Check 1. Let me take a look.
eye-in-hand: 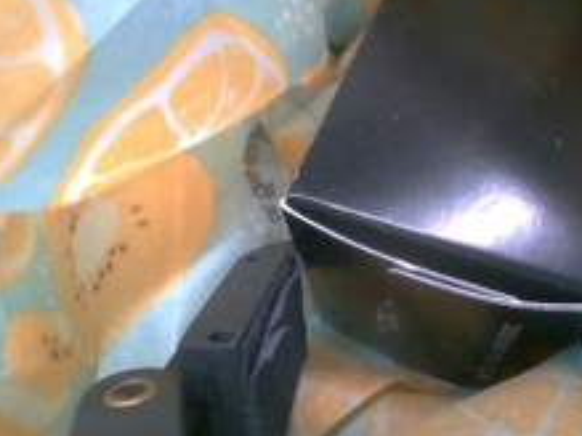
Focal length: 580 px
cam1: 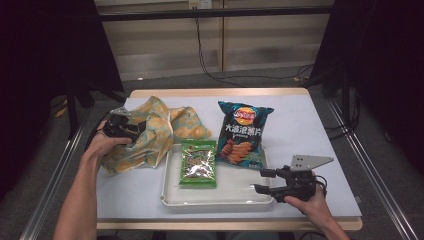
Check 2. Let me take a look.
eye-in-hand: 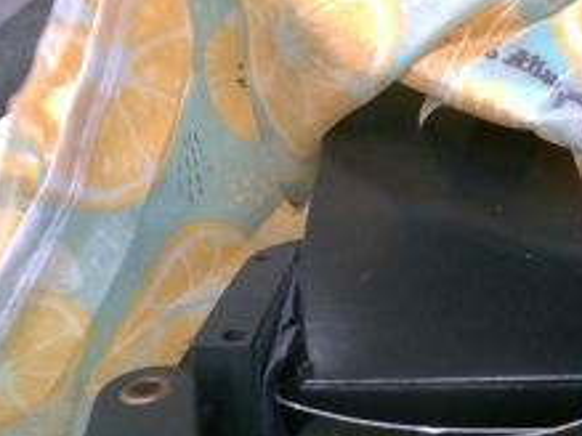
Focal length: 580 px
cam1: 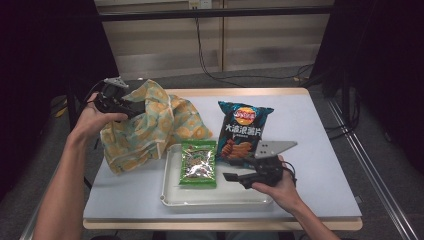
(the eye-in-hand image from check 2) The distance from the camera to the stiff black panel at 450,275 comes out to 0.084m.
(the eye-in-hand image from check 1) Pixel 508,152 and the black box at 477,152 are 0.005m apart.
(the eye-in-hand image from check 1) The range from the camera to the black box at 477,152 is 0.086m.
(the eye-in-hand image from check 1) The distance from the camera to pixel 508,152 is 0.085m.
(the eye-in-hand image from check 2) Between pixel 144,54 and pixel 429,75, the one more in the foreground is pixel 429,75.
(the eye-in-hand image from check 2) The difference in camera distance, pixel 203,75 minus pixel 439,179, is 0.067m.
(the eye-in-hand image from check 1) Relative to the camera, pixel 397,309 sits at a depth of 0.112m.
